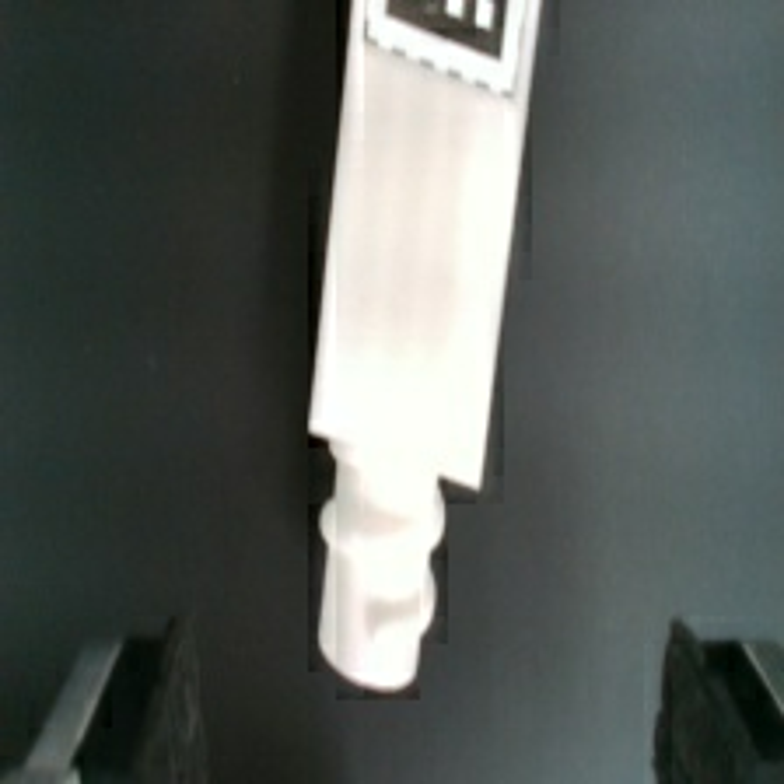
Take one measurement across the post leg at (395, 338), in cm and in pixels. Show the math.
Real size: about 3.1 cm
Edge pixels: (319, 330), (493, 350)
Size in the image = sqrt((493 - 319)^2 + (350 - 330)^2) = 175 px
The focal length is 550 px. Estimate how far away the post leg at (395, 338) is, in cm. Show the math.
Distance from the camera = focal length * real size / size in the image = 550 * 3.1 / 175 = 9.7 cm
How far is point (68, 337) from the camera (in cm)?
12.2
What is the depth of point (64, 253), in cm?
12.1
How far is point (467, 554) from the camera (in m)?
0.130
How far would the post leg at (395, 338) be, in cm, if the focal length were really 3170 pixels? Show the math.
Distance from the camera = focal length * real size / size in the image = 3170 * 3.1 / 175 = 56.2 cm
